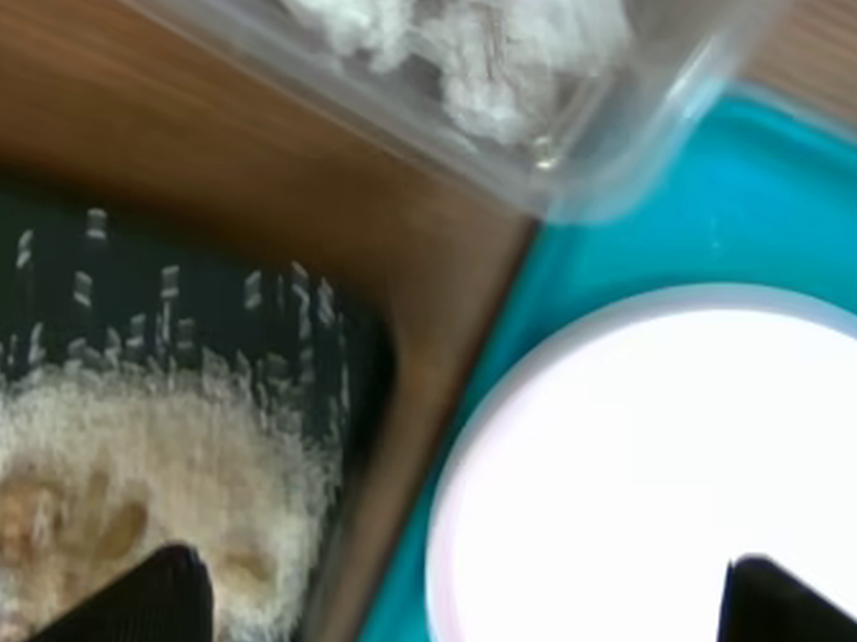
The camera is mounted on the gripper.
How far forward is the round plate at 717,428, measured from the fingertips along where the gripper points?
Counting only the direction the gripper points, the round plate at 717,428 is ahead of the jaw tips by 15.8cm.

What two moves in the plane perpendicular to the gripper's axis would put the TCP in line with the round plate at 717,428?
To center the round plate at 717,428 on the tool axis, the gripper moves 8.3cm right and 9.0cm down.

